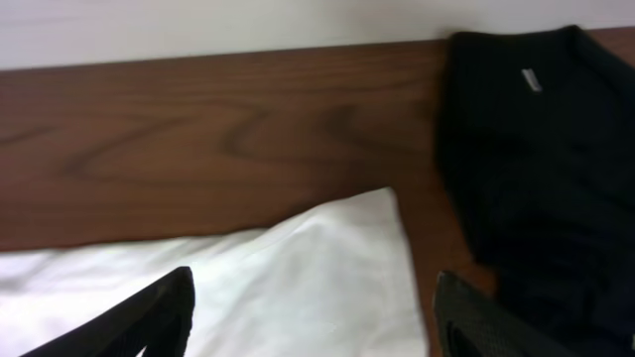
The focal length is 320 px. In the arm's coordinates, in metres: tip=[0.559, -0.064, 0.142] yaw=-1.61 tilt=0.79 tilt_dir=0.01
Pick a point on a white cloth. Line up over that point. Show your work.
White cloth: pixel (305, 288)
Where the gripper would land: (324, 297)
Offset right in the picture ≈ -0.014 m
Offset up in the picture ≈ 0.006 m
Picture right, in the arm's axes = (cos(yaw), sin(yaw)) = (cos(-1.61), sin(-1.61)) = (-0.039, -0.999)
Picture up, in the arm's axes = (-sin(yaw), cos(yaw)) = (0.999, -0.039)
Move = offset right × picture right + offset up × picture up = -0.014 × (-0.039, -0.999) + 0.006 × (0.999, -0.039) = (0.007, 0.014) m
Target = tip + move = (0.559, -0.064) + (0.007, 0.014) = (0.566, -0.050) m
Distance to move = √(0.007² + 0.014²) = 0.016 m
Lined up before moving (within 0.02 m)? 0.016 < 0.02, so yes
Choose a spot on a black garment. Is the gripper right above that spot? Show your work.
Black garment: pixel (537, 145)
Where the gripper would land: (324, 297)
Offset right in the picture ≈ 0.152 m
Offset up in the picture ≈ 0.101 m
Picture right, in the arm's axes = (cos(yaw), sin(yaw)) = (cos(-1.61), sin(-1.61)) = (-0.039, -0.999)
Picture up, in the arm's axes = (-sin(yaw), cos(yaw)) = (0.999, -0.039)
Move = offset right × picture right + offset up × picture up = 0.152 × (-0.039, -0.999) + 0.101 × (0.999, -0.039) = (0.095, -0.156) m
Target = tip + move = (0.559, -0.064) + (0.095, -0.156) = (0.654, -0.220) m
Distance to move = √(0.095² + (-0.156)²) = 0.183 m
Lined up (within 0.02 m)? 0.183 ≥ 0.02, so no
